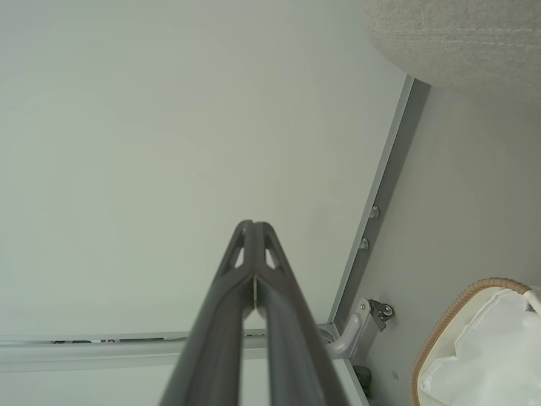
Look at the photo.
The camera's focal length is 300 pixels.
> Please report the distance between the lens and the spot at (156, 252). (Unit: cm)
Approx. 72.3 cm.
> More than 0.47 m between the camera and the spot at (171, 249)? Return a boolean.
True
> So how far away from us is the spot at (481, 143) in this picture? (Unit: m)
Approx. 0.552 m.
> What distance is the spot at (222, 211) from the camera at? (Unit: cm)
Approx. 70.6 cm.
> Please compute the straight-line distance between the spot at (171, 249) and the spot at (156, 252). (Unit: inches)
Approx. 1.4 in.
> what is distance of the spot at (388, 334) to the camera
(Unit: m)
Approx. 0.793 m.
